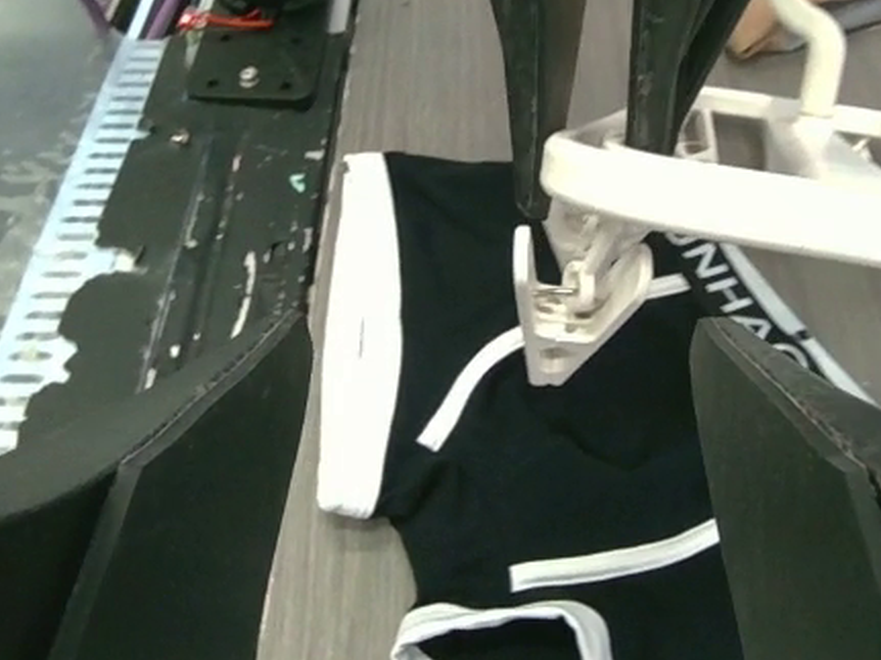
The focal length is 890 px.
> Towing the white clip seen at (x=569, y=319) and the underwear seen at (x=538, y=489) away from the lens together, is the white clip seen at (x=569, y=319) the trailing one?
yes
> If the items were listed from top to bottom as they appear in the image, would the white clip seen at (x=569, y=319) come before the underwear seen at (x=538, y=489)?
yes
